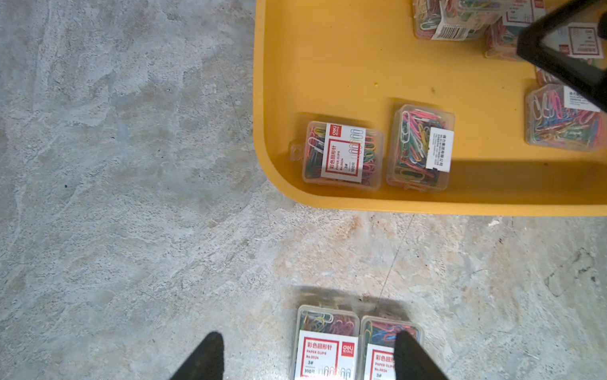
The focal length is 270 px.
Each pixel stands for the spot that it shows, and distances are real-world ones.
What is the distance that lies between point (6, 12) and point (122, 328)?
0.315 meters

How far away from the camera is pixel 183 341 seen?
0.236m

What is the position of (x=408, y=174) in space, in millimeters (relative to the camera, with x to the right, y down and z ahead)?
(95, -13, 241)

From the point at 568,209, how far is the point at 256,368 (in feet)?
0.883

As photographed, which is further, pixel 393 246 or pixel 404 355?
pixel 393 246

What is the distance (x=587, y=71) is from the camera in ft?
0.489

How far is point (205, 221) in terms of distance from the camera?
0.251 meters

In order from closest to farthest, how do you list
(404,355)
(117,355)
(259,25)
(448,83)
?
(404,355), (259,25), (117,355), (448,83)

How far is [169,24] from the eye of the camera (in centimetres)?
27.6

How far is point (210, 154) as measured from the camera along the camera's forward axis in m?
0.259

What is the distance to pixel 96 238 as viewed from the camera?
0.807 feet

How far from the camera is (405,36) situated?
0.915 ft

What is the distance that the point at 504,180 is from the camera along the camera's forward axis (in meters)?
0.262

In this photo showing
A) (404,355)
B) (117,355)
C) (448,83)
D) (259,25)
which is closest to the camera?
(404,355)

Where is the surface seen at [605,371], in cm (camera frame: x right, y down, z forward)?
(27.8, 15.6, 24.1)

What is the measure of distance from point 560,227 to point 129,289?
0.412 m

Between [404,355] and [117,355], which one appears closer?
[404,355]

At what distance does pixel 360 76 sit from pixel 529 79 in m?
0.177

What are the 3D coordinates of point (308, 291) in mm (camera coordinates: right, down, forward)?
(5, 87, 245)

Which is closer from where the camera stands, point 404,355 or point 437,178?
point 404,355

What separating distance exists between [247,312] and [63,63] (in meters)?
0.289

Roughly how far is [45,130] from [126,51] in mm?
102

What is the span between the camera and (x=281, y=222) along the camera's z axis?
252 millimetres
